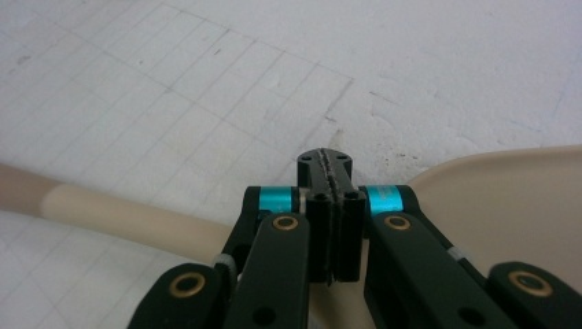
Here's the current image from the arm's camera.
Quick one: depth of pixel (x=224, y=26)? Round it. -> 7 in
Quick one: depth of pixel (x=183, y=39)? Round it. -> 7 in
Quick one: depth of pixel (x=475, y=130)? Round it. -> 5 in
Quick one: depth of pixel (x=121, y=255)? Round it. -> 4 in
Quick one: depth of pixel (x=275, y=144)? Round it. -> 5 in
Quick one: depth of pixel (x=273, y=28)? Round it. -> 6 in
